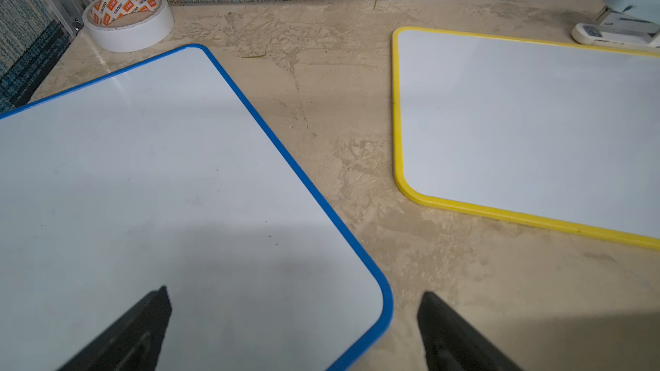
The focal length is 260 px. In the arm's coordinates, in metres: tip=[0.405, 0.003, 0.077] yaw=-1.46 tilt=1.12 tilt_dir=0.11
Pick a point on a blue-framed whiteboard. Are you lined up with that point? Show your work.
Blue-framed whiteboard: at (135, 184)
Spot straight below the gripper: (294, 326)
Offset right in the picture ≈ -0.115 m
Offset up in the picture ≈ 0.083 m
Picture right, in the arm's axes = (cos(yaw), sin(yaw)) = (cos(-1.46), sin(-1.46)) = (0.111, -0.994)
Picture up, in the arm's axes = (-sin(yaw), cos(yaw)) = (0.994, 0.111)
Move = offset right × picture right + offset up × picture up = -0.115 × (0.111, -0.994) + 0.083 × (0.994, 0.111) = (0.070, 0.124) m
New position = tip + move = (0.405, 0.003) + (0.070, 0.124) = (0.475, 0.127) m
Length of the move = √(0.070² + 0.124²) = 0.142 m
Lined up (within 0.02 m)? 0.142 ≥ 0.02, so no
